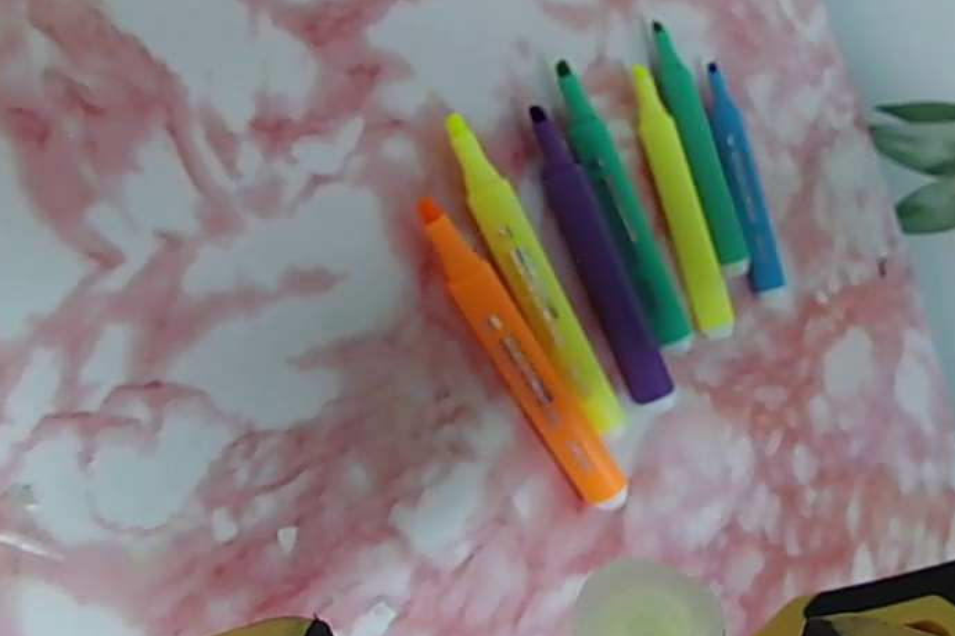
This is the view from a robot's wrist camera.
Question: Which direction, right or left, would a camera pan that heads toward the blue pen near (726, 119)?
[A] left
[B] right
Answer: [B] right

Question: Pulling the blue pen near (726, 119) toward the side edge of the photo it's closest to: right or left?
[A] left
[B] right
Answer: [B] right

